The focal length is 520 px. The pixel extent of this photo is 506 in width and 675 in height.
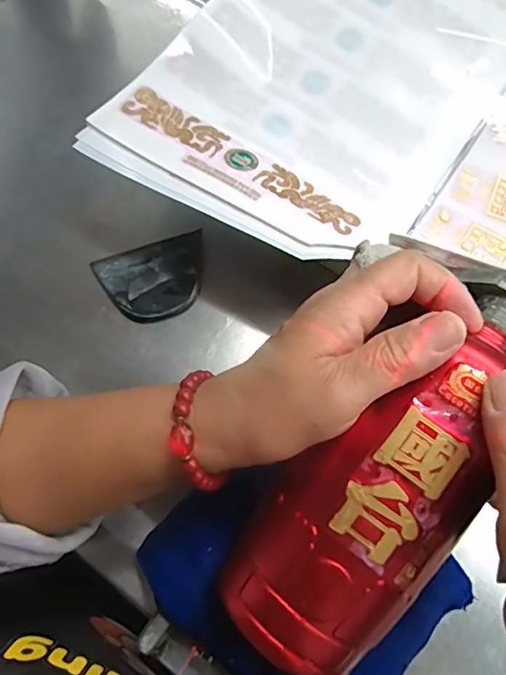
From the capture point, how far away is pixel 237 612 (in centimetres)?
23.5

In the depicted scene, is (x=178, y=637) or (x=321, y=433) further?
(x=178, y=637)

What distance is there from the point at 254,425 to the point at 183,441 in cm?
3.2

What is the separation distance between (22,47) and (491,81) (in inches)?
15.94

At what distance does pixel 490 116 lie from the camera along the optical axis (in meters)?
0.371

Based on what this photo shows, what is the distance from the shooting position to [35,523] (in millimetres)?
256

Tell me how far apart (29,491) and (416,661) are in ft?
0.809

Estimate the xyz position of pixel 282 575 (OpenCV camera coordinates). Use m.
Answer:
(0.013, 0.104, 0.226)

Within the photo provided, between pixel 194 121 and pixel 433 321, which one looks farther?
pixel 194 121

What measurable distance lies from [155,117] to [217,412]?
0.221 metres

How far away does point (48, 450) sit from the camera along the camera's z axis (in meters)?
0.243

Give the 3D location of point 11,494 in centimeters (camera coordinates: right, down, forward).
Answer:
(-11.4, 7.4, 24.5)

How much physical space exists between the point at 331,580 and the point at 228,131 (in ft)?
0.926

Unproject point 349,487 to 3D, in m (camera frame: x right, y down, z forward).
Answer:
(0.040, 0.063, 0.217)

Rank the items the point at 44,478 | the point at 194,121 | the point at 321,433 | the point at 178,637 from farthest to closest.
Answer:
1. the point at 194,121
2. the point at 178,637
3. the point at 44,478
4. the point at 321,433

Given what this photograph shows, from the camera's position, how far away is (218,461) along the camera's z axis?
225 millimetres

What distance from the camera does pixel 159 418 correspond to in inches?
9.08

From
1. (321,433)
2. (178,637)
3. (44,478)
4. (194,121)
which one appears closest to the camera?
(321,433)

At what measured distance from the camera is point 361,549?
0.696ft

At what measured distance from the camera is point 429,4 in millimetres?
395

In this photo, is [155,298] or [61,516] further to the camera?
[155,298]

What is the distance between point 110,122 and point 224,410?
0.217 metres

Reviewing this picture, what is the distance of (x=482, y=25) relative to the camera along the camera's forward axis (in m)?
0.389
